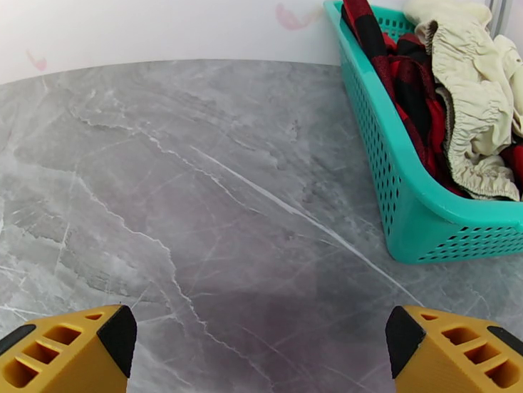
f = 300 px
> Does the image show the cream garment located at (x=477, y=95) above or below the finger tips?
above
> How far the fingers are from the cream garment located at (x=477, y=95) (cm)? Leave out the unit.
18.3
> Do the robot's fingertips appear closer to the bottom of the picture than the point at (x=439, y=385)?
no
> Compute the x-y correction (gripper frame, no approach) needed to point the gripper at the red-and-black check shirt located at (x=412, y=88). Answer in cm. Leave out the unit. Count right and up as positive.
10.6, 5.5
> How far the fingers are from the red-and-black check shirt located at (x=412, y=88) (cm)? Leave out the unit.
18.1
